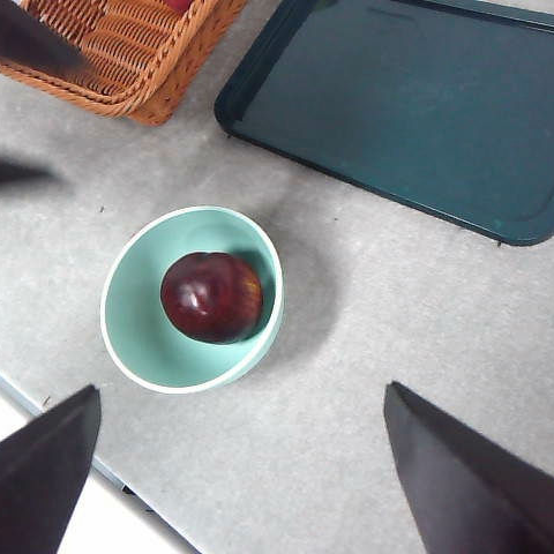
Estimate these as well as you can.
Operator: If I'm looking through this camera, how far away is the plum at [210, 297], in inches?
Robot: Roughly 12.0in.
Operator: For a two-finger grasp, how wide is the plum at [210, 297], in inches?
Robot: Approximately 2.5in.
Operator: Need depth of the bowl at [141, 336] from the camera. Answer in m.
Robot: It's roughly 0.334m from the lens.
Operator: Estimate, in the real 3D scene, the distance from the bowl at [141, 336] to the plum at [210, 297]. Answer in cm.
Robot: Approximately 6.0cm.
